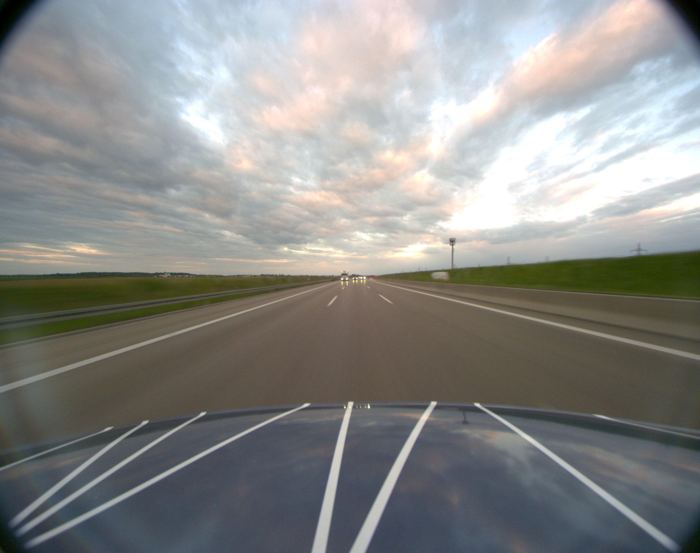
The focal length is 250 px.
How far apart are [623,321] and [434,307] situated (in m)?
6.44

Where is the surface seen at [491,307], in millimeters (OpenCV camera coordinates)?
(6674, 1342, 11672)

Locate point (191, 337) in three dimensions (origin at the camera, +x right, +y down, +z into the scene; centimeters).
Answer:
(-472, 172, 725)

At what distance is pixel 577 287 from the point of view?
101 ft

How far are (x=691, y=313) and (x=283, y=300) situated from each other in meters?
17.6

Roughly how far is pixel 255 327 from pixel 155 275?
10941 millimetres

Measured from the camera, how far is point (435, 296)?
17850 millimetres

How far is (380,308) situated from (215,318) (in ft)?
25.1

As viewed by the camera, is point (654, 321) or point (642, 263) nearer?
point (654, 321)

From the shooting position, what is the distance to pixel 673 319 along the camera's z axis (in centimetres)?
540

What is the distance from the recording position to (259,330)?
26.1 ft

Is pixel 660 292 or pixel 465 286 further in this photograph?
pixel 660 292

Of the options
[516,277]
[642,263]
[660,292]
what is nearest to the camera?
[660,292]

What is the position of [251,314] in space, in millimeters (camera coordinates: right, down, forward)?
(-4689, 1670, 11529)

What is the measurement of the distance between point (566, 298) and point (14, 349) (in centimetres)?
1584

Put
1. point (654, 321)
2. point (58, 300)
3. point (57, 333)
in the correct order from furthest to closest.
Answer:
point (58, 300) > point (57, 333) > point (654, 321)

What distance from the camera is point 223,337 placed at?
23.7ft

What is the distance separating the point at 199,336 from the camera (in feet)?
24.3

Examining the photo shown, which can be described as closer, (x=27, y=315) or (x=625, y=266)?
(x=27, y=315)

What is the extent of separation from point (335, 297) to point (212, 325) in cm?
1095

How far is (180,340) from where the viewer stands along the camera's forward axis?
7.03 meters

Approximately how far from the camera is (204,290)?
19.1m

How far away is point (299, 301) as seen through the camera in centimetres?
1749
